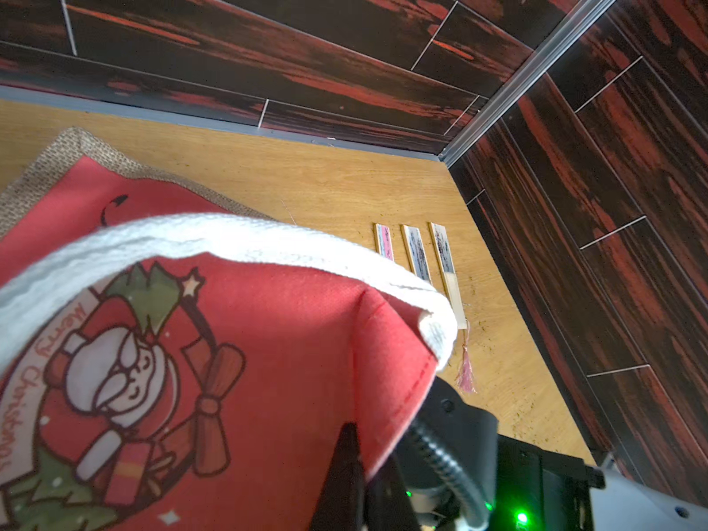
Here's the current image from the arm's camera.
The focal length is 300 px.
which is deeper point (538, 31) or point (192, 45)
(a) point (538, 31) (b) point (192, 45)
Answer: (a)
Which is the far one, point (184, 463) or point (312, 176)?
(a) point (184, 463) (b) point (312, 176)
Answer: (b)
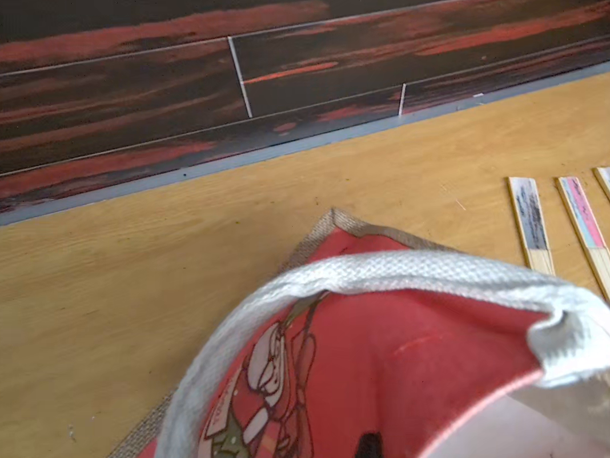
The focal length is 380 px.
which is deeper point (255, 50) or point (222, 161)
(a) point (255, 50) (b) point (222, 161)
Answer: (b)
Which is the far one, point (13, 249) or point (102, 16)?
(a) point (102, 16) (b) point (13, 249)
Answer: (b)
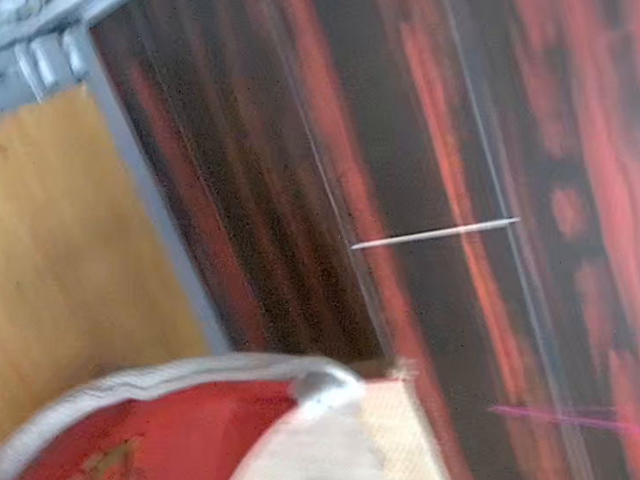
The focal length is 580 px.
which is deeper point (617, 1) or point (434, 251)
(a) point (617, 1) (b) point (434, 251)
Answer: (b)
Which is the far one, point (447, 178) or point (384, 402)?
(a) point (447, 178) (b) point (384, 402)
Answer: (a)
